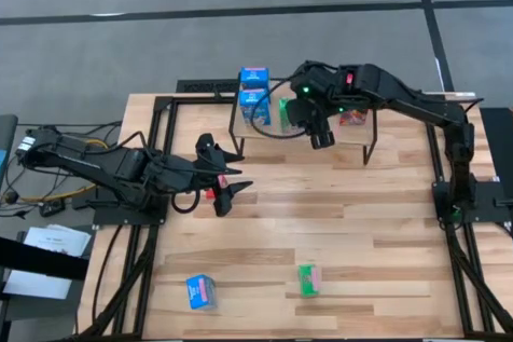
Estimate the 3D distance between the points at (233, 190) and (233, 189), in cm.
0.3
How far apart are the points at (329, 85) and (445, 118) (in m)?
0.224
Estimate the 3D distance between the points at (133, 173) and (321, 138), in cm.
38.8
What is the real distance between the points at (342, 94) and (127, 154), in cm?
42.7
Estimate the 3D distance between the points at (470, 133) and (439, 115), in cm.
12.0
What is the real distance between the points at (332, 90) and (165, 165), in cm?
33.5
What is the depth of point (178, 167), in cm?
62.7
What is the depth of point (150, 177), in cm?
65.2
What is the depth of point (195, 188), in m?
0.721
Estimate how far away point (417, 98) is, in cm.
63.5
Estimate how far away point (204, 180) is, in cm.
71.0
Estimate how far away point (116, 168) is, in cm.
65.2
